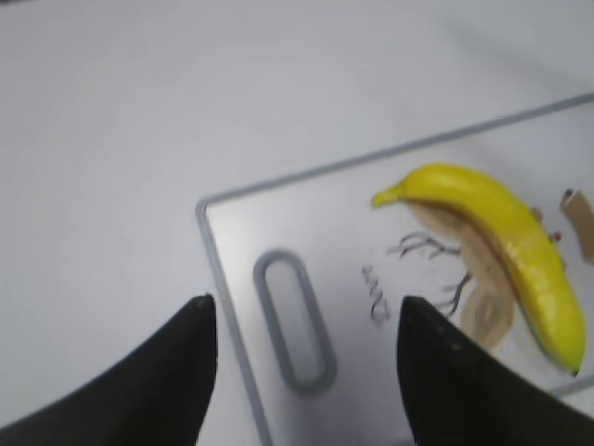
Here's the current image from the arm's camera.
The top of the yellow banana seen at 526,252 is 1.4 inches above the work surface.
